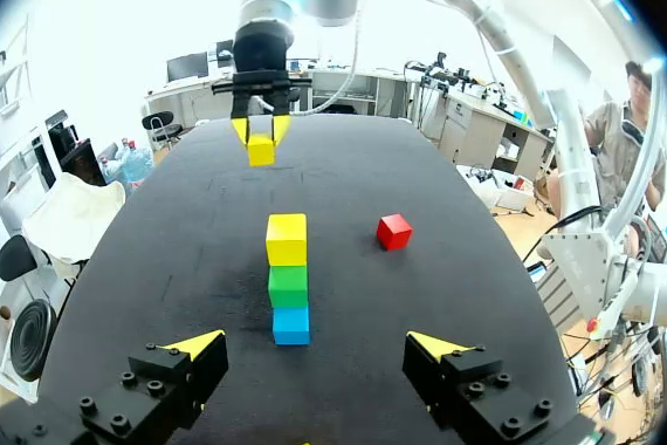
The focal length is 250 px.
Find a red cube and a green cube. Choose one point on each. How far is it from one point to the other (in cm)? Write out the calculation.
Red cube: at (394, 231), depth ≈ 27.9 cm
Green cube: at (288, 281), depth ≈ 19.5 cm
Offset in the image plane ≈ 12.4 cm
Depth offset = 27.9 - 19.5 = 8.4 cm
Total distance = sqrt(offset in the image plane^2 + depth offset^2) = sqrt(12.4^2 + 8.4^2) = 15.0 cm
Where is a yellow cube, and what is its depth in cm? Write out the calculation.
Pixel: (286, 228)
Edge pixels: (286, 214), (286, 265)
Apparent size = 265 - 214 = 51 px
Actual size ≈ 4.2 cm
Depth = focal length * actual size / apparent size = 250 * 4.2 / 51 = 20.6 cm
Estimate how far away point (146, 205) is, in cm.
36.2
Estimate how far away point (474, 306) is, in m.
0.239
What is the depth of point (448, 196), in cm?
39.4
